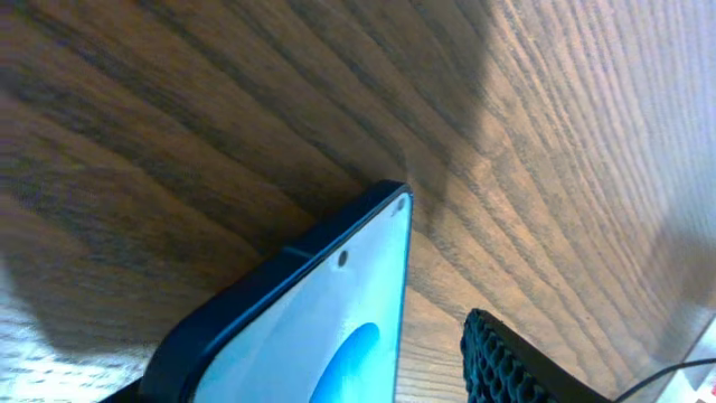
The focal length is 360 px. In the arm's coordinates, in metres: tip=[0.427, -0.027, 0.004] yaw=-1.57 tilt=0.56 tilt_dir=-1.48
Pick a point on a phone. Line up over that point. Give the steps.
Phone: pixel (289, 339)
Going straight down, the gripper lands at: (356, 330)
Offset right in the picture ≈ -0.022 m
Offset up in the picture ≈ 0.018 m (measured parallel to the ground, though from here the point appears below the landing spot)
Picture right, in the arm's axes = (cos(yaw), sin(yaw)) = (cos(-1.57), sin(-1.57)) = (0.001, -1.000)
Picture up, in the arm's axes = (-sin(yaw), cos(yaw)) = (1.000, 0.001)
Move = offset right × picture right + offset up × picture up = -0.022 × (0.001, -1.000) + 0.018 × (1.000, 0.001) = (0.018, 0.022) m
Goal = tip + move = (0.427, -0.027) + (0.018, 0.022) = (0.445, -0.005) m
Length of the move = √(0.018² + 0.022²) = 0.028 m
Lined up before moving (within 0.02 m)? 0.028 ≥ 0.02, so no
